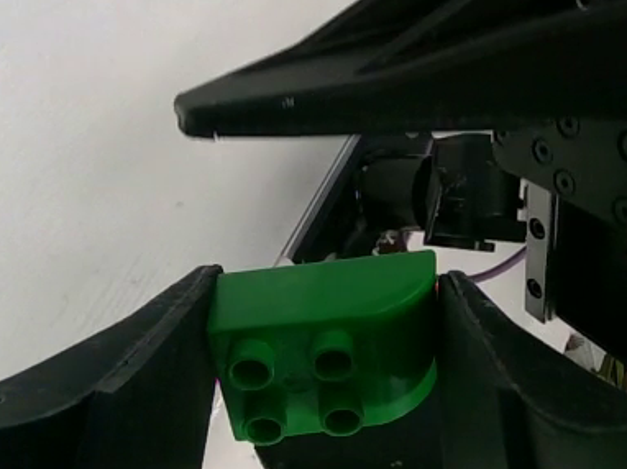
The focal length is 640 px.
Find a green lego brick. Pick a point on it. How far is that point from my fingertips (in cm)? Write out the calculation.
Where the fingertips would meet: at (322, 283), depth: about 14.9 cm
Green lego brick: at (322, 346), depth: about 11.9 cm
Ahead = object depth - fingertip depth = 11.9 - 14.9 = -3.0 cm
Right of the fingertips: about 0.1 cm
Down from the fingertips: about 0.8 cm
Distance = sqrt(ahead^2 + right^2 + down^2) = sqrt((-3.0)^2 + 0.1^2 + 0.8^2) = 3.1 cm
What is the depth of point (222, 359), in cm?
12.8
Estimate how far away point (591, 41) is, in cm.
9.3
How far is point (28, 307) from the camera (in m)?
0.317
